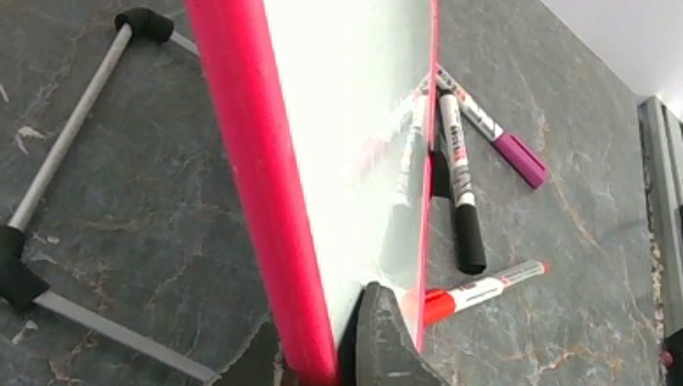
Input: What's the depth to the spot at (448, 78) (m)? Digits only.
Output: 0.485
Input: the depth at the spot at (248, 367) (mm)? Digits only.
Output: 100
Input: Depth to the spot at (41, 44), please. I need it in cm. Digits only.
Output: 28.1
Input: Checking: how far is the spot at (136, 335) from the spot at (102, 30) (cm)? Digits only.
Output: 13.7
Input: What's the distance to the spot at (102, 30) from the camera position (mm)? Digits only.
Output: 308
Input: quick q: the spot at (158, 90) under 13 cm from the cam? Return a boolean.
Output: false
